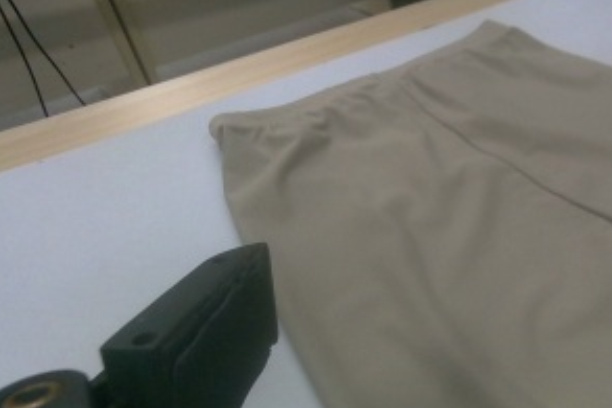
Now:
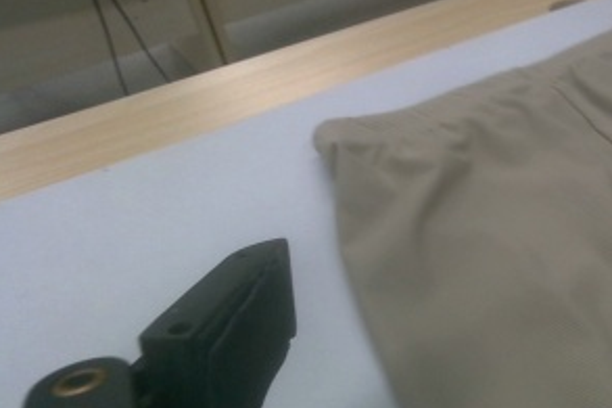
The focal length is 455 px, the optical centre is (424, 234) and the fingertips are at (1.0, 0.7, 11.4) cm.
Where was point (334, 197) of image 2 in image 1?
[222, 166]
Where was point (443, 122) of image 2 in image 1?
[309, 111]
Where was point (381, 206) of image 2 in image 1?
[257, 168]
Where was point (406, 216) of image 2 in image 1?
[275, 172]
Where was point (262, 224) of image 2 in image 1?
[168, 194]
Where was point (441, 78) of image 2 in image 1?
[313, 83]
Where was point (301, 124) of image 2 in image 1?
[203, 121]
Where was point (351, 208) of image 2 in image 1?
[234, 170]
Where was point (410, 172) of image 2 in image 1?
[280, 144]
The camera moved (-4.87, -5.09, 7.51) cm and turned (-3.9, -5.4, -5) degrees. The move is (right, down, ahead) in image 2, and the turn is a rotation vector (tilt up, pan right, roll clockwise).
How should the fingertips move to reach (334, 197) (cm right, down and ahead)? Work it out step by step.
Same point in image 1: (222, 166)
Lens distortion: small
Corrected for the turn = (222, 166) rotated by (3.9, 5.4, 5) degrees = (277, 122)
Shift in y = 122 - 197 = -75 px
Pixels from centre = 122 - 234 = -112 px
Depth = (focal length × move down - pixels from centre × move ahead) / shift = (455 × (-5.09) - (-112) × 7.51) / (-75) = (-2315.95 - (-841.12)) / (-75) = -1474.83 / (-75) = 19.7 cm
Right of the camera = (x - centre x) × depth / focal length = (334 - 424) × 19.7 / 455 = -3.9 cm
Down from the camera = (y - centre y) × depth / focal length = (197 - 234) × 19.7 / 455 = -1.6 cm
Offset = (right, down, depth) - fingertips = (-3.9, -1.6, 19.7) - (1.0, 0.7, 11.4) = (-4.9, -2.3, 8.3) cm
Would closing now pinch that exact spot? no
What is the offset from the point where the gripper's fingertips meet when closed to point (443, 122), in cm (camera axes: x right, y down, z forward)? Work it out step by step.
Same point in image 1: (309, 111)
Lens distortion: small
Corrected for the turn = (309, 111) rotated by (3.9, 5.4, 5) degrees = (364, 72)
Shift in x = 364 - 443 = -79 px
Pixels from centre = 364 - 424 = -60 px
Depth = (focal length × move right - pixels from centre × move ahead) / shift = (455 × (-4.87) - (-60) × 7.51) / (-79) = (-2215.85 - (-450.6)) / (-79) = -1765.25 / (-79) = 22.3 cm
Right of the camera = (x - centre x) × depth / focal length = (443 - 424) × 22.3 / 455 = 0.9 cm
Down from the camera = (y - centre y) × depth / focal length = (122 - 234) × 22.3 / 455 = -5.5 cm
Offset = (right, down, depth) - fingertips = (0.9, -5.5, 22.3) - (1.0, 0.7, 11.4) = (-0.1, -6.2, 10.9) cm
Would closing now pinch that exact spot? no
